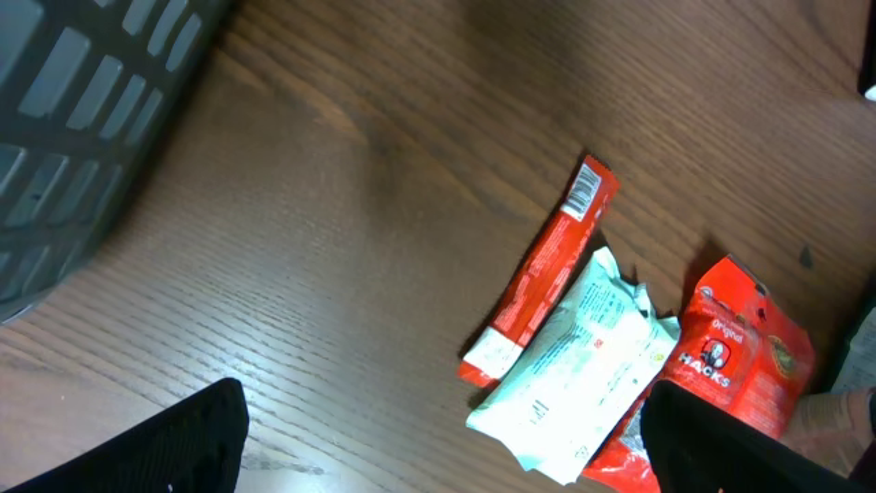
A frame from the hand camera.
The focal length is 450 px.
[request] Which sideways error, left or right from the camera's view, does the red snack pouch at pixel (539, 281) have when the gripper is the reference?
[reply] right
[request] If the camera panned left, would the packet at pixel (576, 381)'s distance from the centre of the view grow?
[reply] yes
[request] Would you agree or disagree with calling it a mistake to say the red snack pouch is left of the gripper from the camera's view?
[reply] agree
